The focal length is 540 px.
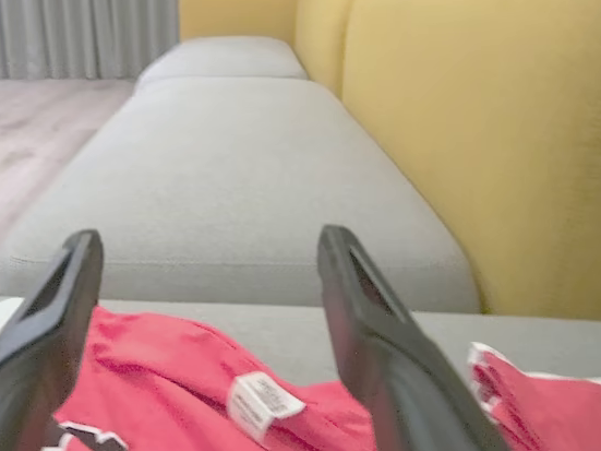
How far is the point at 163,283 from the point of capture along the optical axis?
0.558 metres

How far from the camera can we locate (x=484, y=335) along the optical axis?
0.440 meters

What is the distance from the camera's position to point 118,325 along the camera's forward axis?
0.346 metres

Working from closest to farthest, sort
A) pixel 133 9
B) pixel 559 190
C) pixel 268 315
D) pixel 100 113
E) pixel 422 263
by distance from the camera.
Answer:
pixel 268 315
pixel 559 190
pixel 422 263
pixel 100 113
pixel 133 9

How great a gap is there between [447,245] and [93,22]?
3.384 metres

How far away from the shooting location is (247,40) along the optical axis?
237.6 centimetres

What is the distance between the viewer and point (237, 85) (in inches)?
52.49

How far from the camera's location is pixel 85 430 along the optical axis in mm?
263

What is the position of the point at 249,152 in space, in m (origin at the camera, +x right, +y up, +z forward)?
(-0.078, 0.110, 0.810)

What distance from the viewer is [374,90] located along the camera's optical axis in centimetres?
117.6

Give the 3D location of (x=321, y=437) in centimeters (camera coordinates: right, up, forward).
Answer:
(0.9, -10.1, 26.6)

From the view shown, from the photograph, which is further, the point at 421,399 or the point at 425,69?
the point at 425,69

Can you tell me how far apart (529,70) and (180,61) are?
5.037ft

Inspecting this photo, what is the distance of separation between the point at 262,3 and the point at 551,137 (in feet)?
7.846

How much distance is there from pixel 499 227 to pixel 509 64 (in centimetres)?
17.6

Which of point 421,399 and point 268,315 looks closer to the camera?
point 421,399

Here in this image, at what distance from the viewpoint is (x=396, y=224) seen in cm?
66.0

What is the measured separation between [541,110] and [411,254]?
0.190 metres

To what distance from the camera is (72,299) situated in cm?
8.6

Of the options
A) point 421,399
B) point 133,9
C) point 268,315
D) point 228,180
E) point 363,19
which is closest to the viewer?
point 421,399

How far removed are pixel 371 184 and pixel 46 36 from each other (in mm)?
3360

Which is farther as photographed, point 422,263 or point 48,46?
point 48,46

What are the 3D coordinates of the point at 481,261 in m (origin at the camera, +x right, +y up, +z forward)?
(0.200, -0.040, 0.655)
